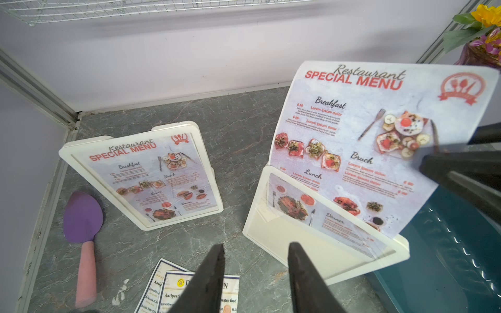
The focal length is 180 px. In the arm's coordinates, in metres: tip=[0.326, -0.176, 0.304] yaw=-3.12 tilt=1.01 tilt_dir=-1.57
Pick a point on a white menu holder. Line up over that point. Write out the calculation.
White menu holder: at (272, 229)
Going straight down, the gripper lands at: (246, 262)
Offset right in the image ≈ 0.040 m
Offset up in the image ≈ 0.043 m
Image right, in the arm's axes = (cos(yaw), sin(yaw)) = (cos(-3.12), sin(-3.12)) = (-1.000, -0.022)
Image up, in the arm's axes = (-sin(yaw), cos(yaw)) = (0.022, -1.000)
Move = offset right · image right + offset up · image up = 0.040 · (-1.000, -0.022) + 0.043 · (0.022, -1.000) = (-0.039, -0.044) m
Goal = tip + move = (0.326, -0.176) + (-0.039, -0.044) = (0.287, -0.220) m
Length of the move = √((-0.039)² + (-0.044)²) = 0.059 m
Already lined up (within 0.02 m)? 0.059 ≥ 0.02, so no
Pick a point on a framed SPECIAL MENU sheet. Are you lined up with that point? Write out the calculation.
Framed SPECIAL MENU sheet: at (150, 170)
Going straight down, the gripper lands at: (246, 262)
Offset right in the image ≈ -0.147 m
Offset up in the image ≈ 0.109 m
Image right, in the arm's axes = (cos(yaw), sin(yaw)) = (cos(-3.12), sin(-3.12)) = (-1.000, -0.022)
Image up, in the arm's axes = (-sin(yaw), cos(yaw)) = (0.022, -1.000)
Move = offset right · image right + offset up · image up = -0.147 · (-1.000, -0.022) + 0.109 · (0.022, -1.000) = (0.149, -0.106) m
Goal = tip + move = (0.326, -0.176) + (0.149, -0.106) = (0.475, -0.282) m
Length of the move = √(0.149² + (-0.106)²) = 0.183 m
Lined up (within 0.02 m)? 0.183 ≥ 0.02, so no
